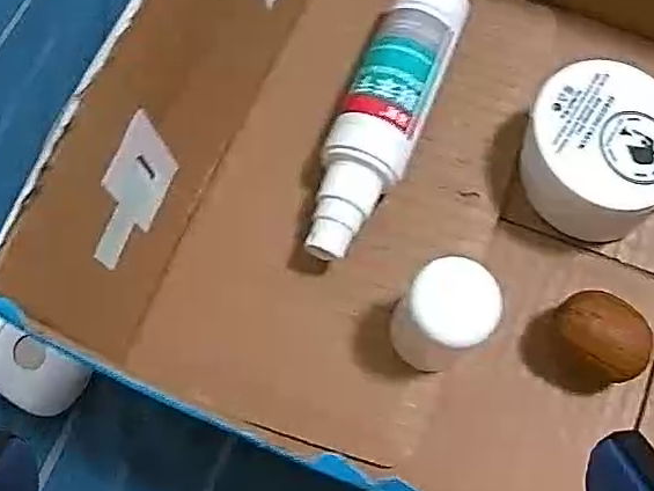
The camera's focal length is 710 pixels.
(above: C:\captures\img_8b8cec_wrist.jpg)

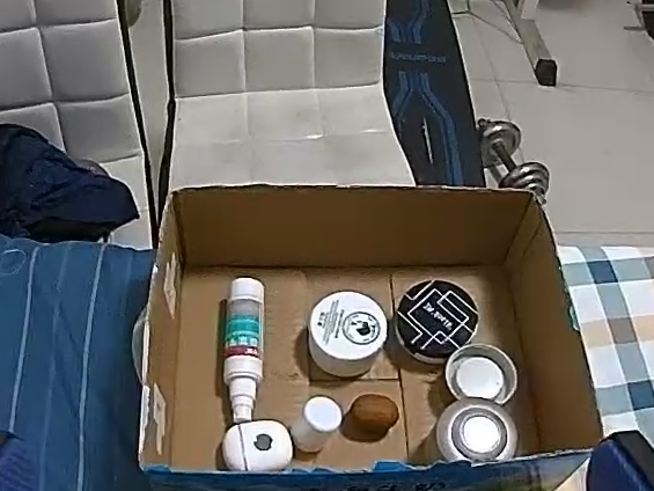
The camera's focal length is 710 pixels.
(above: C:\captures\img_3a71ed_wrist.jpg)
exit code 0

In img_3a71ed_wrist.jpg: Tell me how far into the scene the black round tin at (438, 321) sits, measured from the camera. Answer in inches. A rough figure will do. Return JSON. {"value_in": 25}
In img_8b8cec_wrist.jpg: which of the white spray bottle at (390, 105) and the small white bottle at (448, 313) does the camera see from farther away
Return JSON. {"value": "white spray bottle"}
